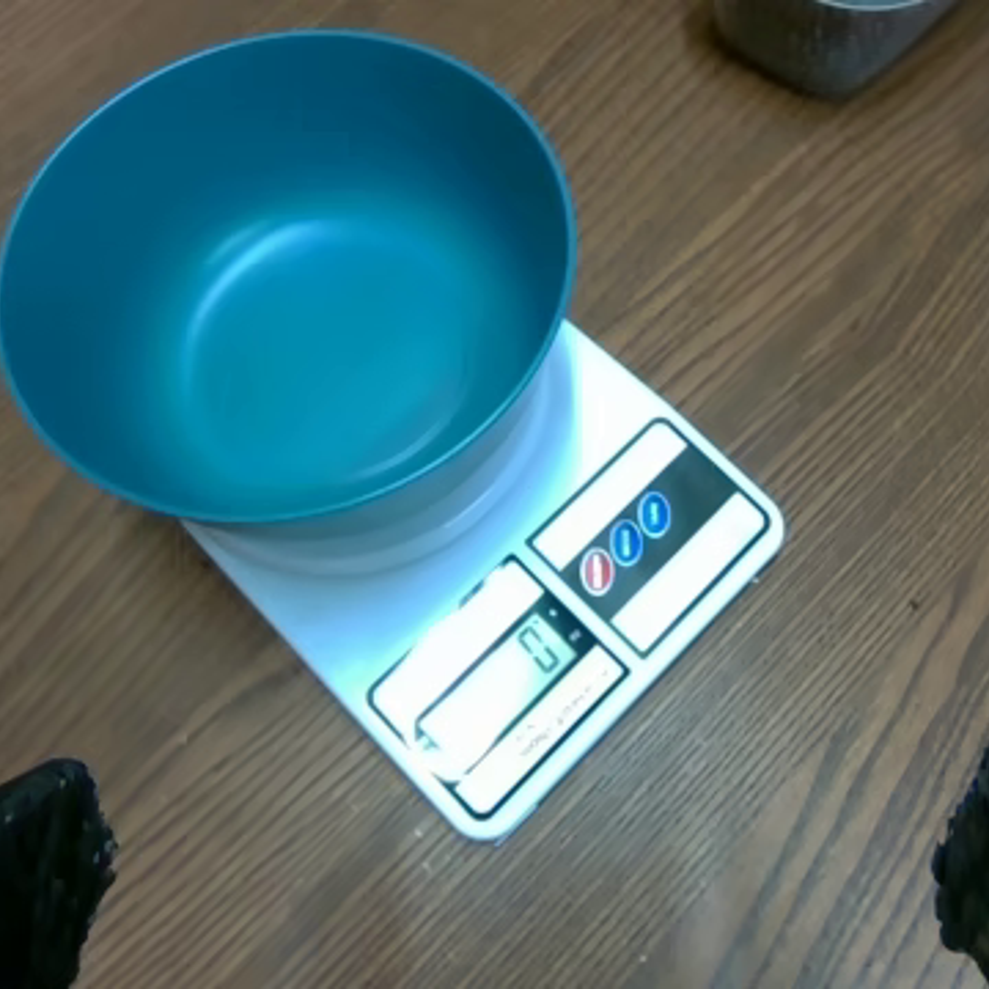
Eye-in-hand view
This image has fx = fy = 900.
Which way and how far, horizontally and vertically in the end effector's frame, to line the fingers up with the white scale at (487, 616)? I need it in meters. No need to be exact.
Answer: Left: 0.02 meters and down: 0.09 meters.
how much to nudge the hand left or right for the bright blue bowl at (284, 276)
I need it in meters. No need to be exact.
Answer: Left: 0.09 meters.
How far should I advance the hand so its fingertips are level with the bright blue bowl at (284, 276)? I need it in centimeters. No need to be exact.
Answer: 26 centimeters.
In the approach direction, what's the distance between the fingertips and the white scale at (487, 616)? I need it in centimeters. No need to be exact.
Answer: 18 centimeters.
